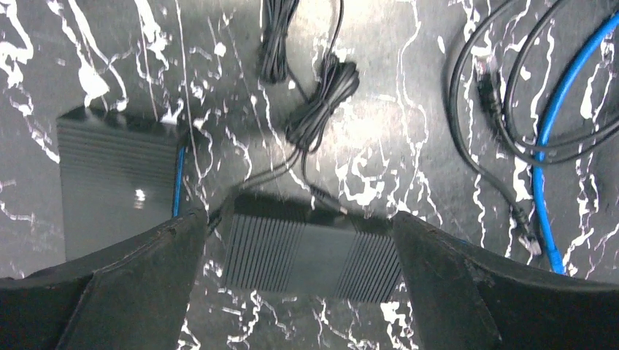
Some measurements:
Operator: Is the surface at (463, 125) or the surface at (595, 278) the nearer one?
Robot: surface at (463, 125)
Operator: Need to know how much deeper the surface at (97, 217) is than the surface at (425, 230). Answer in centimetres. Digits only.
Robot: 8.8
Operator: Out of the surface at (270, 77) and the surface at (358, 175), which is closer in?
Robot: surface at (270, 77)
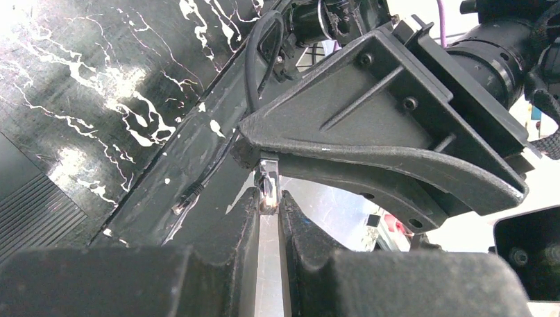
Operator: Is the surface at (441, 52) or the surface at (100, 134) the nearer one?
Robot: surface at (441, 52)
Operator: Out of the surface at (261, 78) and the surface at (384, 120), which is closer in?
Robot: surface at (384, 120)
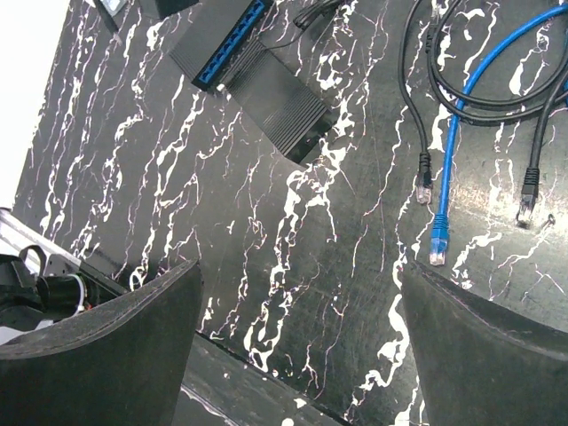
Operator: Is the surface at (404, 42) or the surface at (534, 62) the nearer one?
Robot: surface at (534, 62)
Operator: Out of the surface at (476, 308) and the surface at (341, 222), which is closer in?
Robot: surface at (476, 308)
